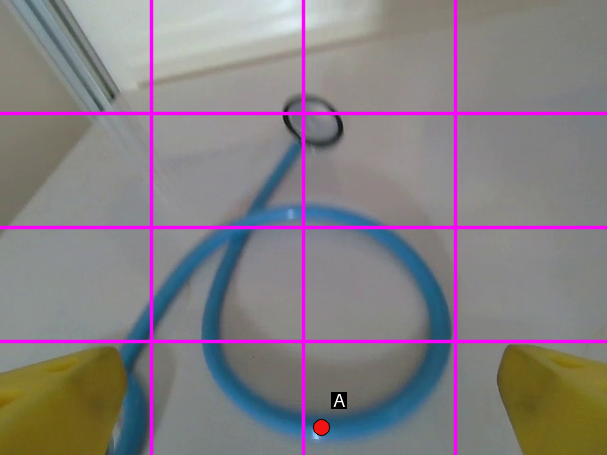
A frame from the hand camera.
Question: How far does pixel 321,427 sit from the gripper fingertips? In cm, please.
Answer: 5.8 centimeters

